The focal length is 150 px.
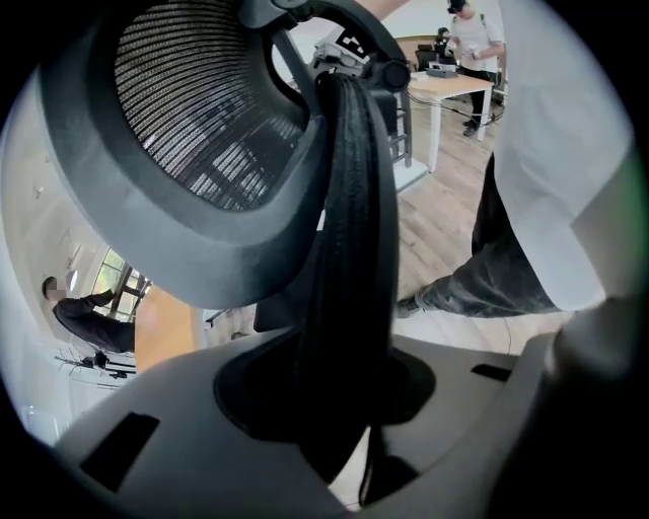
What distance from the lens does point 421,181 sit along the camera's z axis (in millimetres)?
1196

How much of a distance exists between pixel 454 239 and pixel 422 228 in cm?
25.5

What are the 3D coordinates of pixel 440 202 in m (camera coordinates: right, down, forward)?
(0.976, -0.437, 1.054)

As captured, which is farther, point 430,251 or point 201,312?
point 430,251

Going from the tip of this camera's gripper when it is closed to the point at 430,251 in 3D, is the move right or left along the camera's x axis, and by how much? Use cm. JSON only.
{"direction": "right", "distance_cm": 74.4}

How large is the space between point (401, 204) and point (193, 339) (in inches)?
60.72

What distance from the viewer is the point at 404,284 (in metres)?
0.94

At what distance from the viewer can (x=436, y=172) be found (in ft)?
3.87

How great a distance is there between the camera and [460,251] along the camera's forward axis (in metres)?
0.86

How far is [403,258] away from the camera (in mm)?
1001

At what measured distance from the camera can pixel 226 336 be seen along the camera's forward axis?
1.28 meters

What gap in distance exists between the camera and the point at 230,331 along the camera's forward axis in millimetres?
1279

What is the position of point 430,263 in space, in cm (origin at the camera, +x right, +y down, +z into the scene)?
(73.1, 5.7, 92.0)

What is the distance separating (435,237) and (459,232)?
0.21m

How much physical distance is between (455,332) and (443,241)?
2.033ft

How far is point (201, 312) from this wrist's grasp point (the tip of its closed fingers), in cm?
64.3

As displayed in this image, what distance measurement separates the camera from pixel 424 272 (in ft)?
2.99

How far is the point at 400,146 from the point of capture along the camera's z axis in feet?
3.70

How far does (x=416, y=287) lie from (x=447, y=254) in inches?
13.05

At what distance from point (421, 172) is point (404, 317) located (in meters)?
1.27

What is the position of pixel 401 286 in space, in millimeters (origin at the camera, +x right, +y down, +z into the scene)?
(517, 211, 941)
